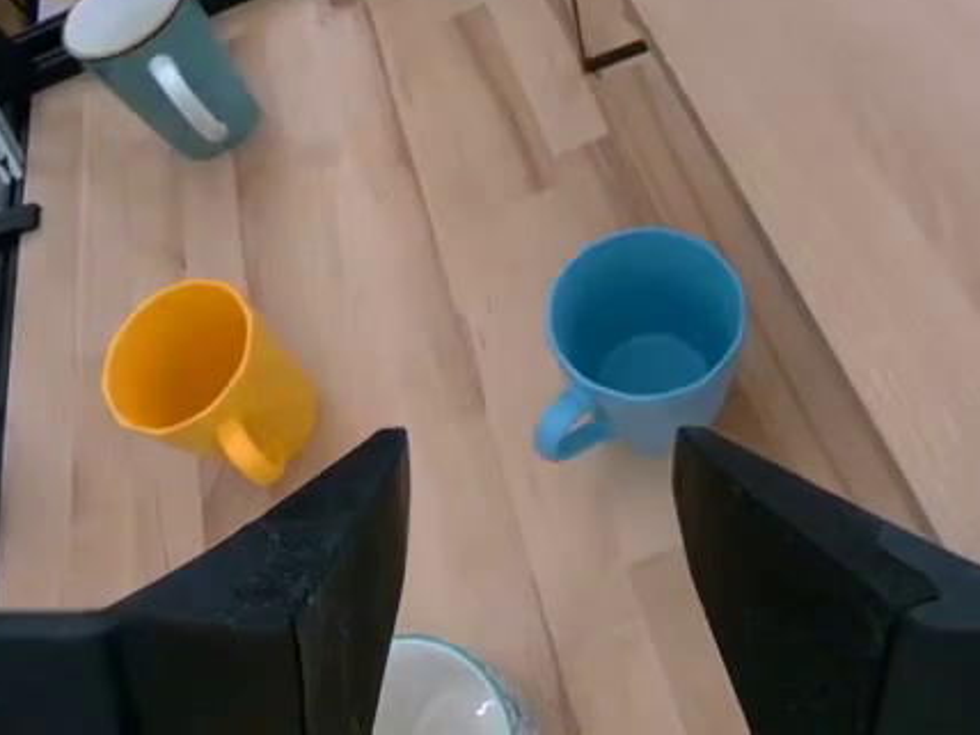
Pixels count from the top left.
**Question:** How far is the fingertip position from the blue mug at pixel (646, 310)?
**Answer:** The gap is 30.3 centimeters.

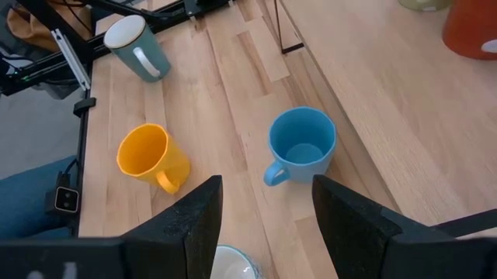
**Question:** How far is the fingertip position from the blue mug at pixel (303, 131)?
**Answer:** The gap is 29.0 centimeters.

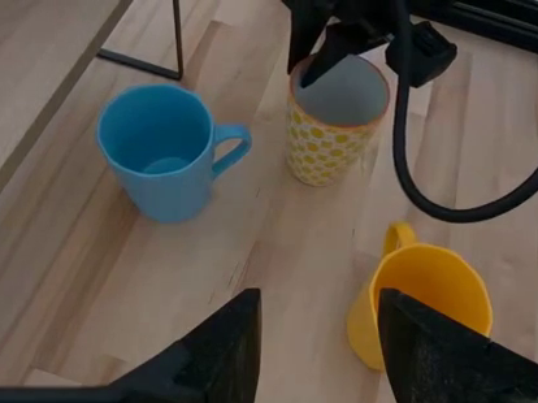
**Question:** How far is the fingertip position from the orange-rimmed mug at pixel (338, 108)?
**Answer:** The gap is 29.1 centimeters.

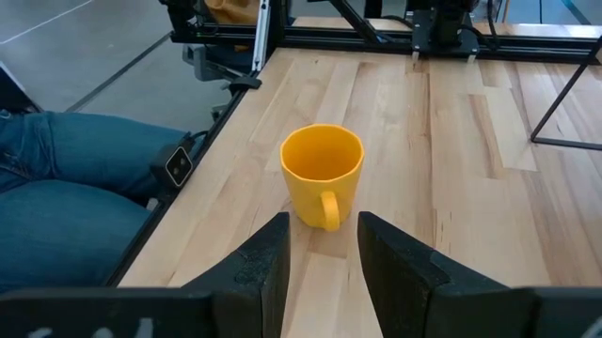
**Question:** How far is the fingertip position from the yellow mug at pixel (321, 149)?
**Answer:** The gap is 26.0 centimeters.

